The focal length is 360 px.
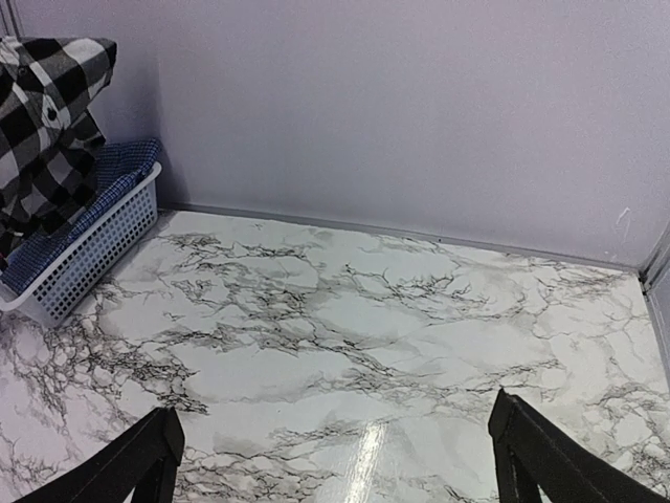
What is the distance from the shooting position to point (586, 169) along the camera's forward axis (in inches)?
15.19

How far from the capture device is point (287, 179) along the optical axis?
552mm

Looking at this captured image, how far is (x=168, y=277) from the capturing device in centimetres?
50.7

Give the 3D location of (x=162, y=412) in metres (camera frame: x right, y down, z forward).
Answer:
(-0.046, 0.046, 0.087)

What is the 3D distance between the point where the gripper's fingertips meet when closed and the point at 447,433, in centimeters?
28.5

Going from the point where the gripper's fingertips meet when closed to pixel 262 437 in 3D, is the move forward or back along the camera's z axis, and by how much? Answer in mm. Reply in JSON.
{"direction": "forward", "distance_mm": 236}

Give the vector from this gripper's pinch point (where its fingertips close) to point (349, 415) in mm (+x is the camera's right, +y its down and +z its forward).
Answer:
(23, 118, 249)

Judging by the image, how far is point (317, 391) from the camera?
36.5cm

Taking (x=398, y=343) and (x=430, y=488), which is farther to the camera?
(x=398, y=343)

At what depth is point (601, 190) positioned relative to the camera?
395mm

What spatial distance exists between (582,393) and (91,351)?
62.4 cm

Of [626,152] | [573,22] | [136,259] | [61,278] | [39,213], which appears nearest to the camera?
[573,22]

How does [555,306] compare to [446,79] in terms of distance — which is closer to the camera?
[446,79]

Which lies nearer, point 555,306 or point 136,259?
point 555,306

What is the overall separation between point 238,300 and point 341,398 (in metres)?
0.19

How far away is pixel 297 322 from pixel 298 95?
0.29 meters

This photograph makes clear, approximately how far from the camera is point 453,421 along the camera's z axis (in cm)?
32.4

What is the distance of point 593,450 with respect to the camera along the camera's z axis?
0.27 metres

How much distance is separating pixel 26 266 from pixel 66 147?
231mm

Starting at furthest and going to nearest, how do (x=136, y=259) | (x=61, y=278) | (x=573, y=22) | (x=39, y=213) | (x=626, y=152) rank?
(x=136, y=259), (x=61, y=278), (x=39, y=213), (x=626, y=152), (x=573, y=22)

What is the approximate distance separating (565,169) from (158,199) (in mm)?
708

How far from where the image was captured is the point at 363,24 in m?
0.36

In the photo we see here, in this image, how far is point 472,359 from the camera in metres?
0.37

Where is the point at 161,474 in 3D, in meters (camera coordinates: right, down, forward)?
(-0.046, 0.063, 0.081)

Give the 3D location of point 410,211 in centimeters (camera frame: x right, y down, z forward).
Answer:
(12.6, -5.6, 52.5)

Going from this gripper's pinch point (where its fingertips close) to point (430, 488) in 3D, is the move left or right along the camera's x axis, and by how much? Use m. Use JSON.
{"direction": "right", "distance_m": 0.097}

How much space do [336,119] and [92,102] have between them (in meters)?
0.48
